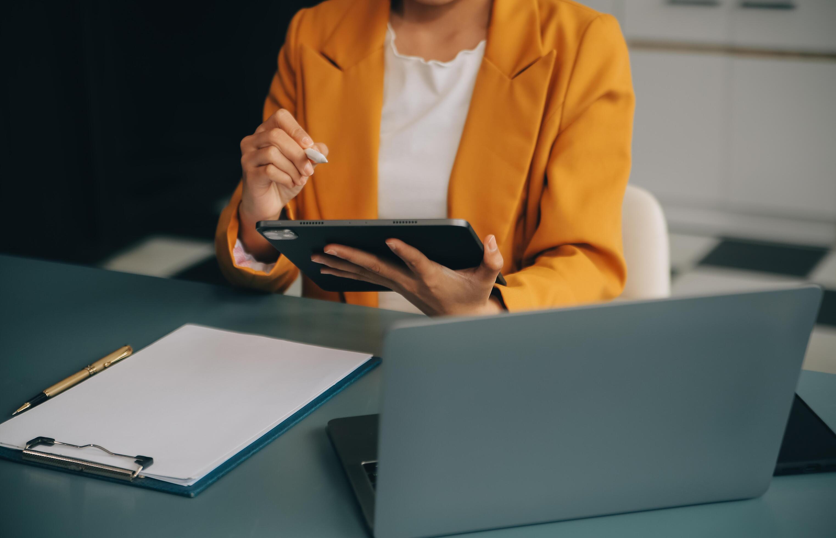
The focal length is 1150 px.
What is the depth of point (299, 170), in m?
1.24
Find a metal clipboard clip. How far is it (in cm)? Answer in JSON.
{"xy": [84, 462], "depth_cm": 97.2}
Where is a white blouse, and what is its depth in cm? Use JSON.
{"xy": [414, 140], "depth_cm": 145.4}
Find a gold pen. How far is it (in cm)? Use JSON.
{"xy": [77, 378], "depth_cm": 110.0}
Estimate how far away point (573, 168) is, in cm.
135.0
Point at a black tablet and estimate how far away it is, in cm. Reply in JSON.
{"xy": [373, 241], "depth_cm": 110.4}
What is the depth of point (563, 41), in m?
1.39
